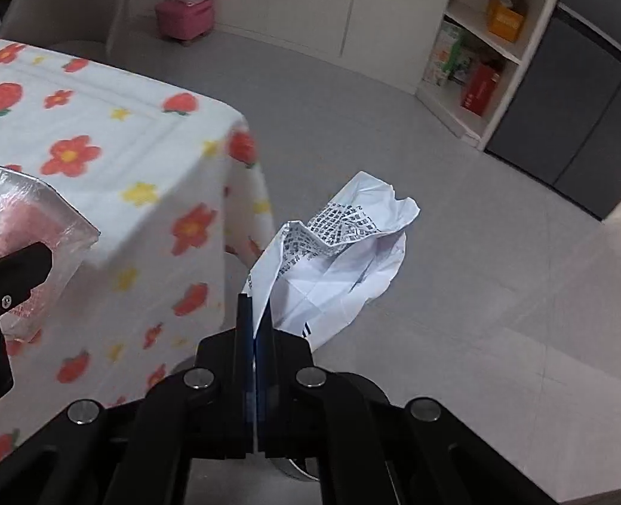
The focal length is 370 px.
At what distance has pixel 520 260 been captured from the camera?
1.272 metres

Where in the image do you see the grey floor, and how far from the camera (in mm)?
(460, 199), 1370 mm

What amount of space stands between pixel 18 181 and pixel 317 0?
1823 millimetres

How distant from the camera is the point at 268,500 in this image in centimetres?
73.5

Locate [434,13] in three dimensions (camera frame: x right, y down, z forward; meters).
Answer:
(0.617, -1.046, 1.347)

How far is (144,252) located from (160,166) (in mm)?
68

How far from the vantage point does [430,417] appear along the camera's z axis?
7.0cm

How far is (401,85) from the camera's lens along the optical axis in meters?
1.711

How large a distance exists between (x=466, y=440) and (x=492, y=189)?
161.6 centimetres

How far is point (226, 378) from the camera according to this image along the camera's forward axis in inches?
3.36

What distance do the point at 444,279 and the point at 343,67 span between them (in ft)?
4.007

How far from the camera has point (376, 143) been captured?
145.3 centimetres

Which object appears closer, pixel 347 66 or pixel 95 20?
pixel 95 20

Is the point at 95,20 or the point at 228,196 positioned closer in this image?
the point at 228,196

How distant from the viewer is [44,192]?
11.0 cm

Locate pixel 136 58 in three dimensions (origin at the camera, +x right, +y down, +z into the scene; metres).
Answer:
(-0.867, -0.987, 1.534)

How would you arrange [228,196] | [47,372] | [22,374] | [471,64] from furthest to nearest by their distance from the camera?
[471,64] > [228,196] > [47,372] > [22,374]

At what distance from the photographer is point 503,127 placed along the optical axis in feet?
4.715

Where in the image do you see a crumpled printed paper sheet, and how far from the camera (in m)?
(341, 248), 0.134 m
